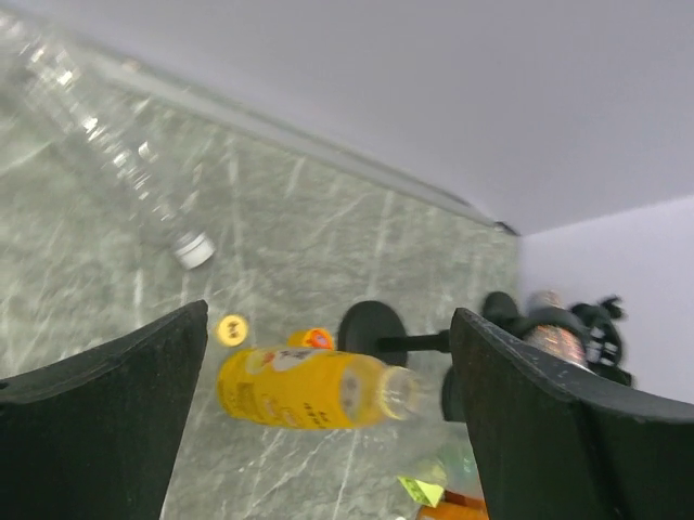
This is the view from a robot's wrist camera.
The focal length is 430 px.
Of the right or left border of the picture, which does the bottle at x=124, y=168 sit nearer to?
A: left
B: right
A: left

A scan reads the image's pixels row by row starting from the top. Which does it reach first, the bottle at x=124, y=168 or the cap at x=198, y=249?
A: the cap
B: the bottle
B: the bottle

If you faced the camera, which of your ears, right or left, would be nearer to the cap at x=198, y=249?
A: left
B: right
B: right

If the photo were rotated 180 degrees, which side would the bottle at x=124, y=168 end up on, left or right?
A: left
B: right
B: right

